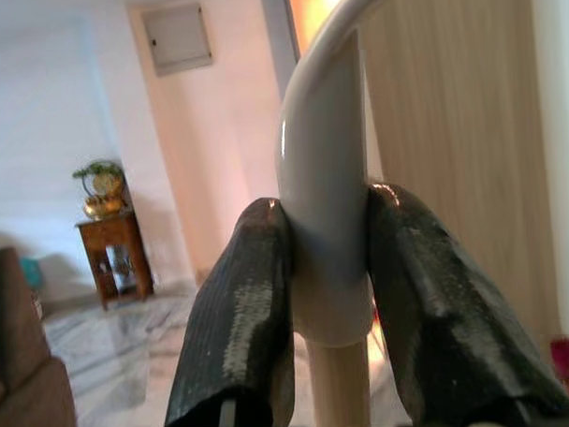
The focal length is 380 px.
| more distant of the cream grip at (325, 214) / point (538, 209) | point (538, 209) |
| point (310, 97) distance from viewpoint (cm) | 7.5 |
| front-most of point (316, 291), point (517, 66) | point (316, 291) |
